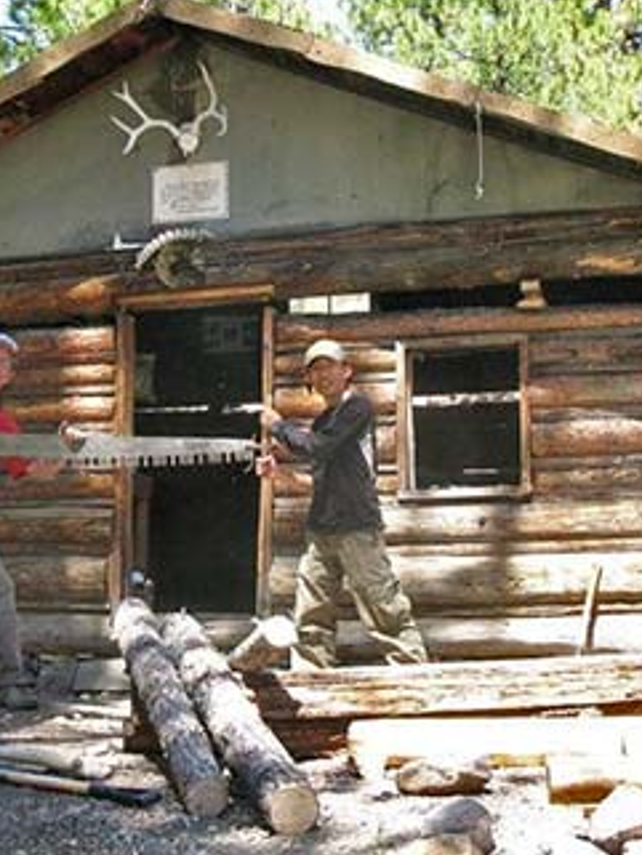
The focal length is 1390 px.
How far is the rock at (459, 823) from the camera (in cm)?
523.8
